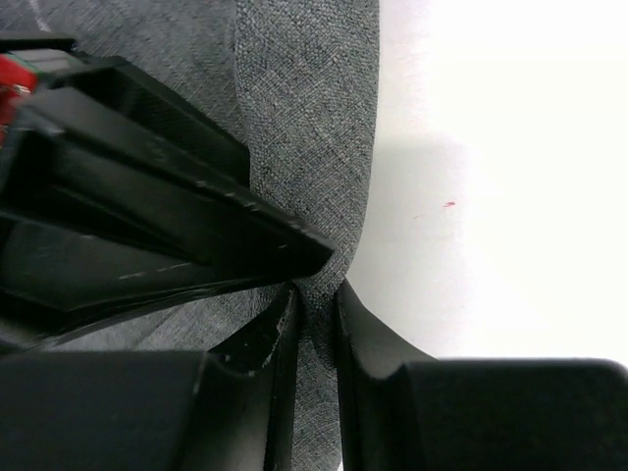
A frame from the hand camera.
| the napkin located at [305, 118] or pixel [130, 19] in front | The napkin located at [305, 118] |
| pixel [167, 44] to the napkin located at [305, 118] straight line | 2.6 inches |
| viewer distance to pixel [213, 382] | 1.5 inches |
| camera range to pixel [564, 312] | 5.2 inches |
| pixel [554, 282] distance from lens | 5.1 inches |
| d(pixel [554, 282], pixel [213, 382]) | 5.1 inches |
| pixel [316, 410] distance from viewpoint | 5.6 inches |
